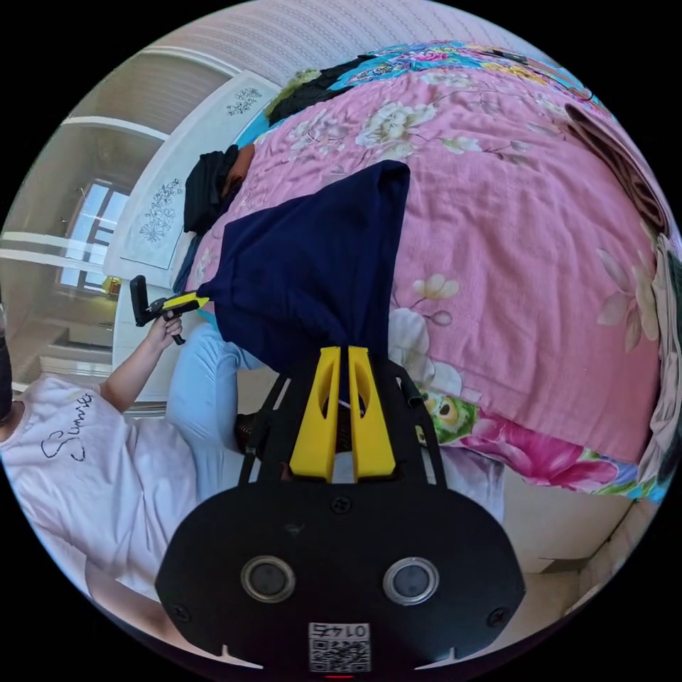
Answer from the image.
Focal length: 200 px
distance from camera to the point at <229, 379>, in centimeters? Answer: 49.3 centimeters
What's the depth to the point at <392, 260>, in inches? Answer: 7.7 inches
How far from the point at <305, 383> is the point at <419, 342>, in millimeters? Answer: 130 millimeters
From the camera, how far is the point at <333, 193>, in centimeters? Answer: 21.8 centimeters
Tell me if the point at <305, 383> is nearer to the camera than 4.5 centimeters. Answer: No
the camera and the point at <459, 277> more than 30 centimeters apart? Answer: No
